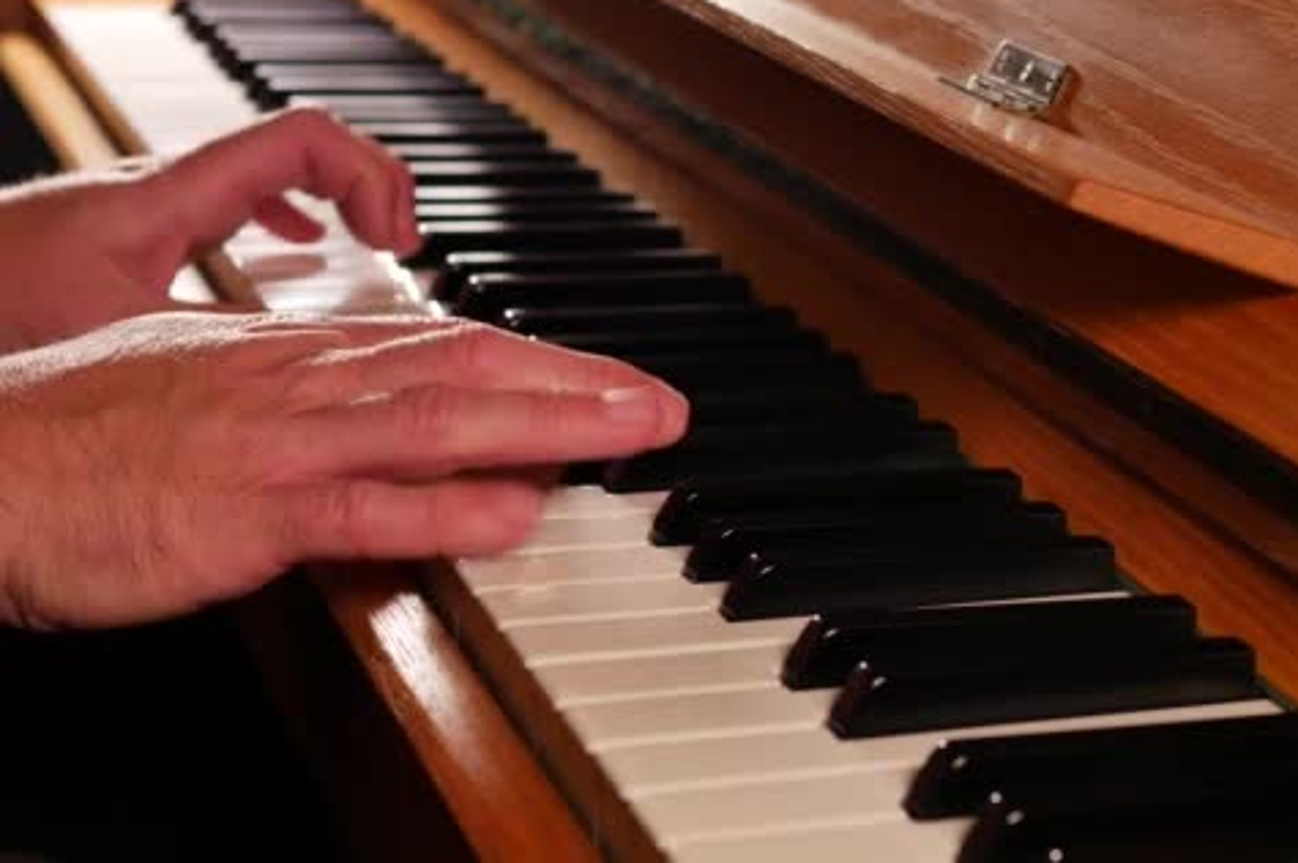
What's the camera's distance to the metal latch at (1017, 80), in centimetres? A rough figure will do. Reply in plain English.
In camera coordinates, the metal latch at (1017, 80) has a depth of 76 cm.
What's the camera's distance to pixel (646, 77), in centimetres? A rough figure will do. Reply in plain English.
In camera coordinates, pixel (646, 77) has a depth of 100 cm.
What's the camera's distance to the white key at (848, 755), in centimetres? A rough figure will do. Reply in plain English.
In camera coordinates, the white key at (848, 755) has a depth of 62 cm.
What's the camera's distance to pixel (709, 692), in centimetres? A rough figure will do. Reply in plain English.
In camera coordinates, pixel (709, 692) has a depth of 64 cm.
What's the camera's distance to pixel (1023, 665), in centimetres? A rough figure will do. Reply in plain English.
In camera coordinates, pixel (1023, 665) has a depth of 65 cm.
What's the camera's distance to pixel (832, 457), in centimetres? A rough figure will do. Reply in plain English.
In camera coordinates, pixel (832, 457) has a depth of 75 cm.
